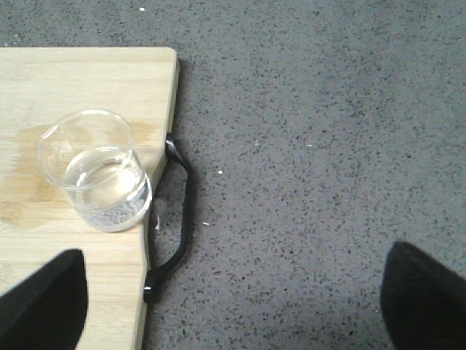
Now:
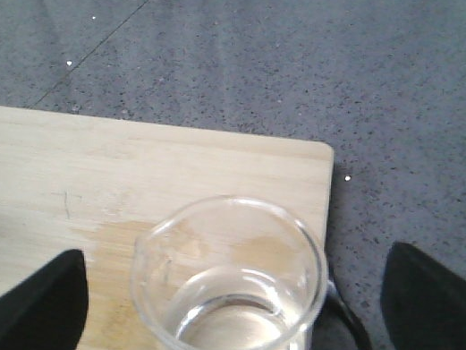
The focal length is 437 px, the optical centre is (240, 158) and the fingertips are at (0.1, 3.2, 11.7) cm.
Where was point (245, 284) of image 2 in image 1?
[105, 154]
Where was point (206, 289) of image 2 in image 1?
[85, 161]
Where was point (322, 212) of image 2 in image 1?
[166, 100]
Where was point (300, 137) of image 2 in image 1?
[158, 41]
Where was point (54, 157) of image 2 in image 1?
out of view
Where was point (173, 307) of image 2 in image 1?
[69, 173]
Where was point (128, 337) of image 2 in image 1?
[52, 194]
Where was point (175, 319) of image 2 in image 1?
[71, 179]
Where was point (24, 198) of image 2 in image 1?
out of view
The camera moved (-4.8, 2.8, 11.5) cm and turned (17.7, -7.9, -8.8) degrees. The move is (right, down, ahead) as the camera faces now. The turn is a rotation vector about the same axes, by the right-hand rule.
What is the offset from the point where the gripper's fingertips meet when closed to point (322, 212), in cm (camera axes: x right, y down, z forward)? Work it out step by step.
In image 1: (166, 100)
Lens distortion: small
Without the rotation = (166, 100) rotated by (-17.7, 7.9, 8.8) degrees = (226, 230)
Shift in x = 226 - 322 = -96 px
Pixels from centre = 226 - 240 = -14 px
Depth = (focal length × move right - pixels from centre × move ahead) / shift = (437 × (-4.8) - (-14) × 11.5) / (-96) = (-2097.6 - (-161)) / (-96) = -1936.6 / (-96) = 20.2 cm
Right of the camera = (x - centre x) × depth / focal length = (322 - 240) × 20.2 / 437 = 3.8 cm
Down from the camera = (y - centre y) × depth / focal length = (212 - 158) × 20.2 / 437 = 2.5 cm
From the fingertips = (right, down, depth) - fingertips = (3.8, 2.5, 20.2) - (0.1, 3.2, 11.7) = (3.7, -0.7, 8.5) cm
If I closed now, would that point be between the fingertips? no
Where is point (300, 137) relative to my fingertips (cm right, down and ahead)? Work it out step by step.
In image 1: (158, 41)
Lens distortion: small
Without the rotation = (158, 41) rotated by (-17.7, 7.9, 8.8) degrees = (229, 173)
Shift in x = 229 - 300 = -71 px
Pixels from centre = 229 - 240 = -11 px
Depth = (focal length × move right - pixels from centre × move ahead) / shift = (437 × (-4.8) - (-11) × 11.5) / (-71) = (-2097.6 - (-126.5)) / (-71) = -1971.1 / (-71) = 27.8 cm
Right of the camera = (x - centre x) × depth / focal length = (300 - 240) × 27.8 / 437 = 3.8 cm
Down from the camera = (y - centre y) × depth / focal length = (137 - 158) × 27.8 / 437 = -1.3 cm
From the fingertips = (right, down, depth) - fingertips = (3.8, -1.3, 27.8) - (0.1, 3.2, 11.7) = (3.7, -4.5, 16.1) cm
If I closed now, would that point be between the fingertips? no
